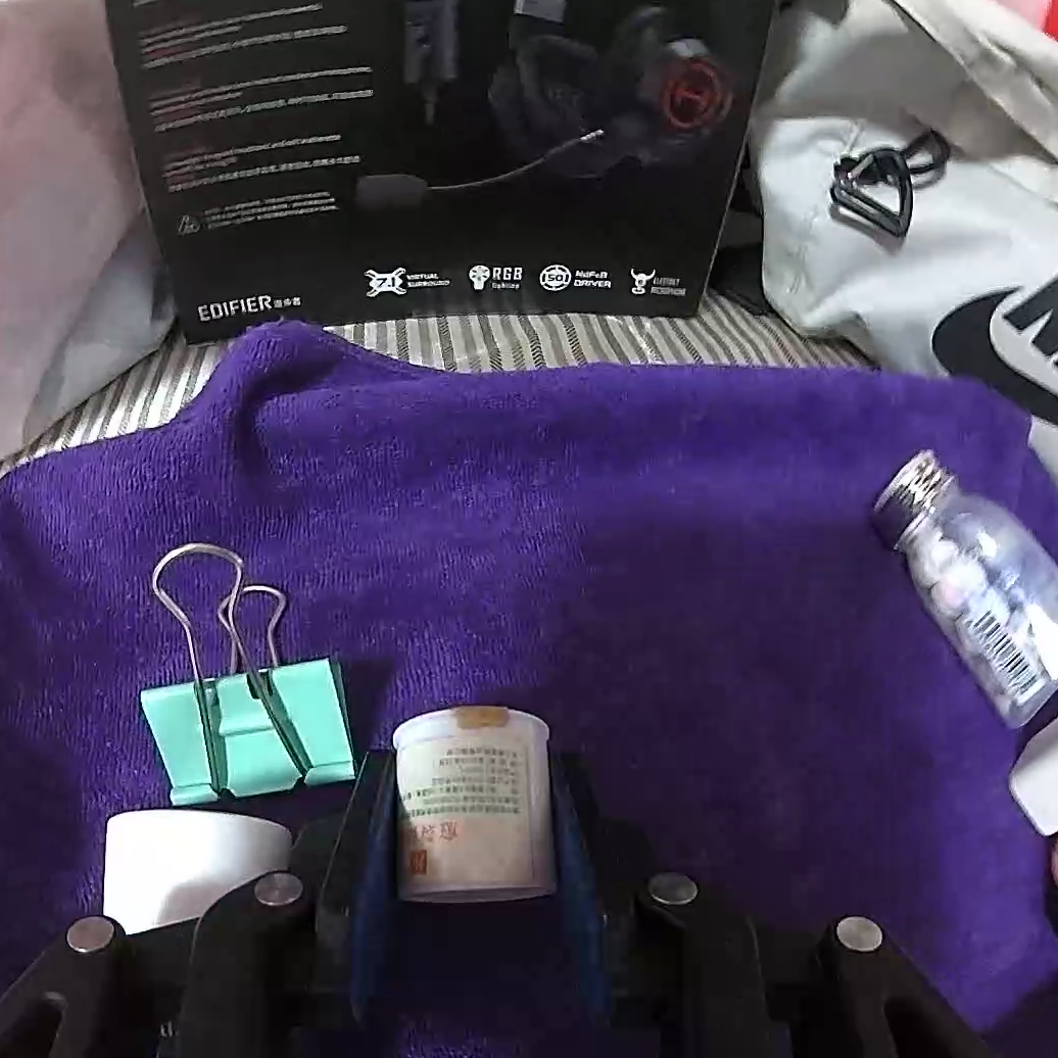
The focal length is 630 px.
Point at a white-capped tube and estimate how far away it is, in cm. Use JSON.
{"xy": [196, 868], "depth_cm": 8.6}
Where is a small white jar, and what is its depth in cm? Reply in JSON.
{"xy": [474, 802], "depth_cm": 9.7}
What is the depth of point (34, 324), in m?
0.152
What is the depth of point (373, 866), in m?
0.085
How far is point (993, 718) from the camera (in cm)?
13.4
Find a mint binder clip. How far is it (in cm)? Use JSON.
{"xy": [247, 725], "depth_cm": 11.7}
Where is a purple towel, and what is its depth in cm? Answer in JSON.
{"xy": [584, 536], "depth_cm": 15.9}
